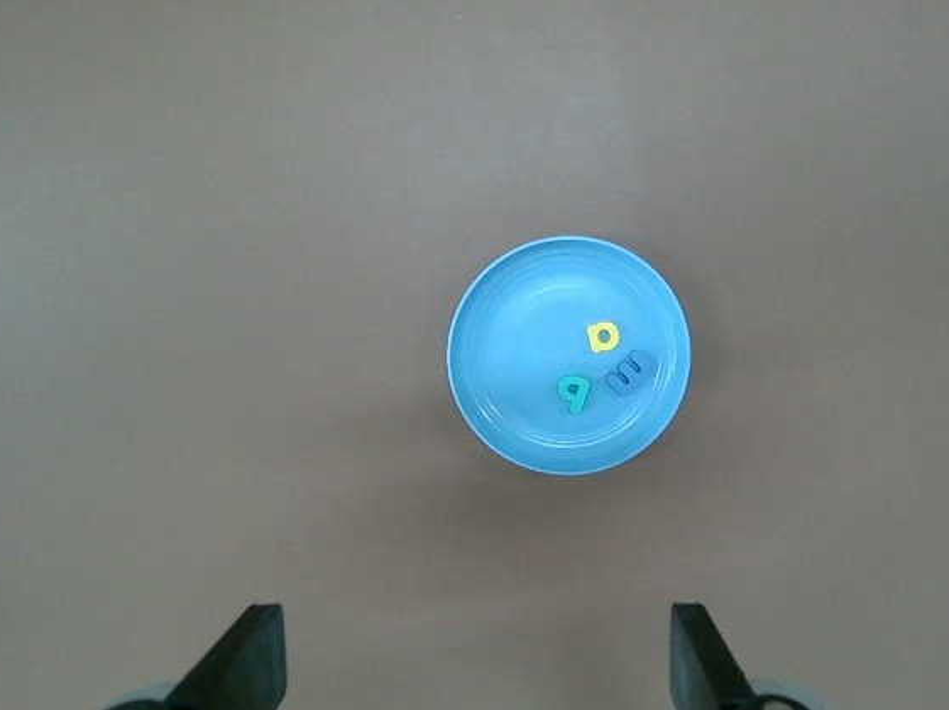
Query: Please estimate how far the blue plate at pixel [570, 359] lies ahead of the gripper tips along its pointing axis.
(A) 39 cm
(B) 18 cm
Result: A
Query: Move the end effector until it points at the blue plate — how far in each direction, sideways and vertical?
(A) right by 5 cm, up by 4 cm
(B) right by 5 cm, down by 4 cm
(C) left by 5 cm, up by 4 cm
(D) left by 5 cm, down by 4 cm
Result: A
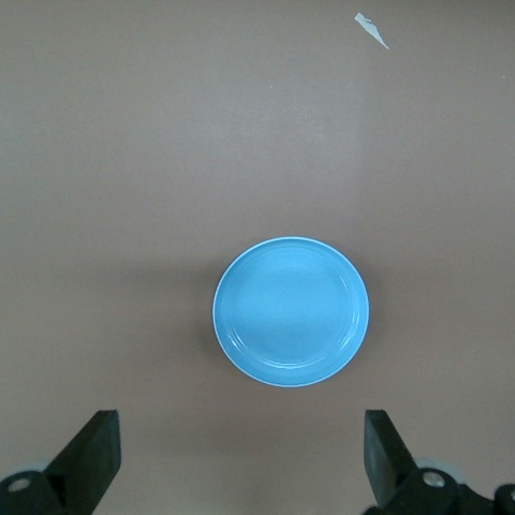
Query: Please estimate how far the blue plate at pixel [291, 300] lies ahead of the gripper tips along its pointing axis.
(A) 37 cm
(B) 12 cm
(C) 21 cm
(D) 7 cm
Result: A
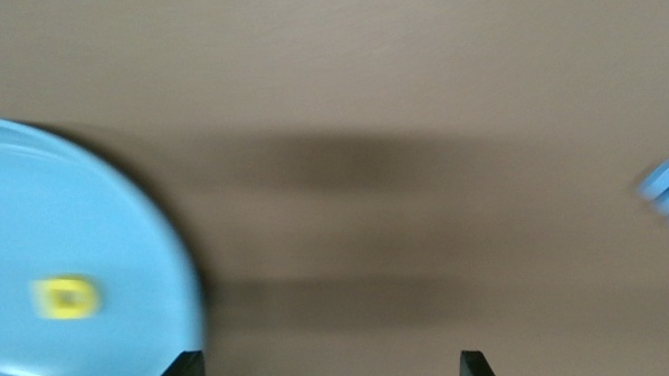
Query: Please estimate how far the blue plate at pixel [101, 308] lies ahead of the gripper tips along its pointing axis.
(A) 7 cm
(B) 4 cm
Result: A
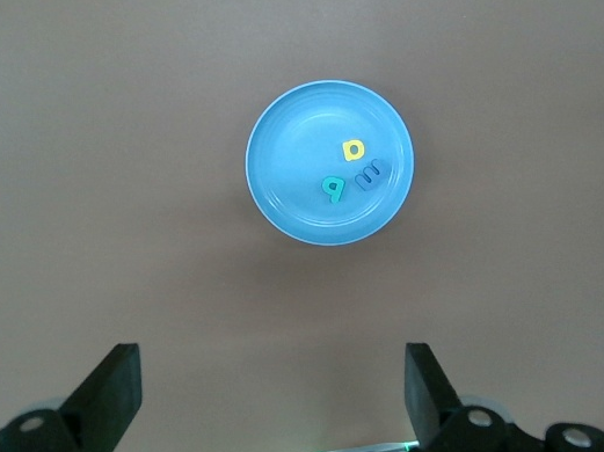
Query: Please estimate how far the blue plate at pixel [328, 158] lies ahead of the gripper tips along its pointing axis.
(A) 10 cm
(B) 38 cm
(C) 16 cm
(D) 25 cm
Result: B
